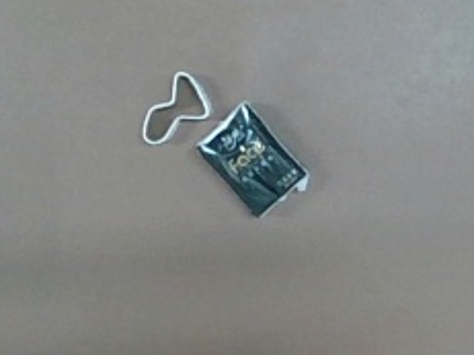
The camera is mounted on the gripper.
distance from camera to the curled tan strip = 630 mm.
max dimension of the black-and-white wrapper = 73 mm.
width of the black-and-white wrapper = 51 mm.
